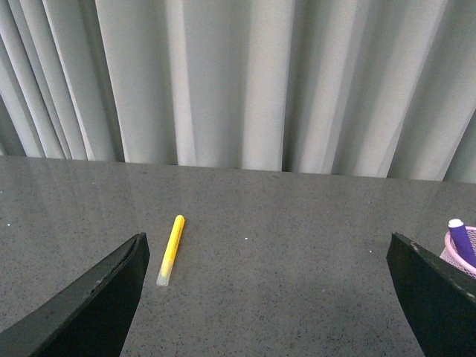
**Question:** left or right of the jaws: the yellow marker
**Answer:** From what I can see, left.

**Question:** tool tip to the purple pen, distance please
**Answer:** I estimate 0.343 m.

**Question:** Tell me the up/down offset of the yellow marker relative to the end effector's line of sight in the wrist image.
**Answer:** Should be 0.230 m down.

